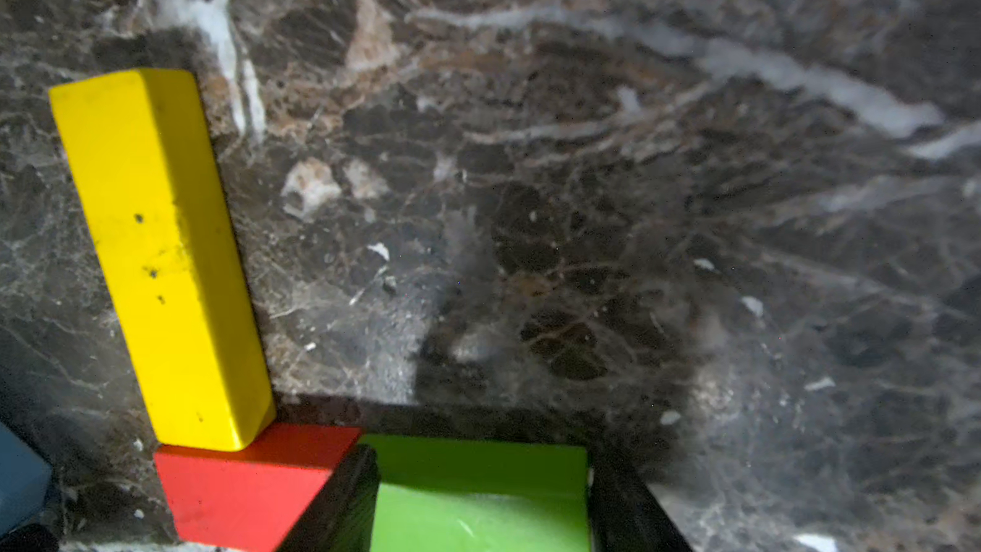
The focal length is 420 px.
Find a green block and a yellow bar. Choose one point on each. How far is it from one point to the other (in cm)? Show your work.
Green block: pixel (479, 508), depth ≈ 9.2 cm
Yellow bar: pixel (129, 119), depth ≈ 9.2 cm
Gap across the image ≈ 11.2 cm
Depth gap = 9.2 - 9.2 = 0.0 cm
Distance = √(gap across the image² + depth gap²) = √(11.2² + 0.0²) = 11.2 cm
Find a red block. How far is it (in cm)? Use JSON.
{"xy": [240, 497], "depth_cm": 11.2}
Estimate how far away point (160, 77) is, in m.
0.093
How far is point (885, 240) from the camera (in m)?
0.074
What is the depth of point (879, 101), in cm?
7.0
